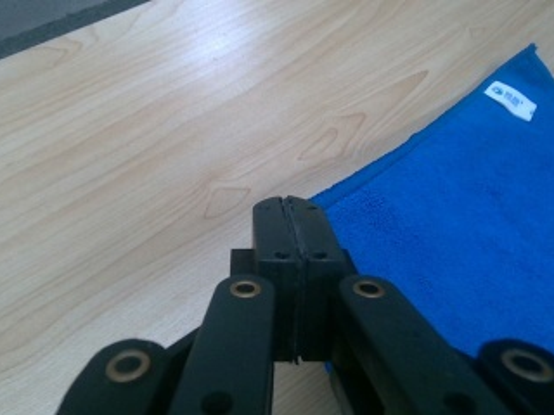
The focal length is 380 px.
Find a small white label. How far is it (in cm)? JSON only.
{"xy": [520, 106], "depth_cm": 25.7}
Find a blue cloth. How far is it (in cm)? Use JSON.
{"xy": [471, 218], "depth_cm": 21.1}
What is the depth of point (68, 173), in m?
0.214
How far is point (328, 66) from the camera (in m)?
0.272
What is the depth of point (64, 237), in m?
0.195
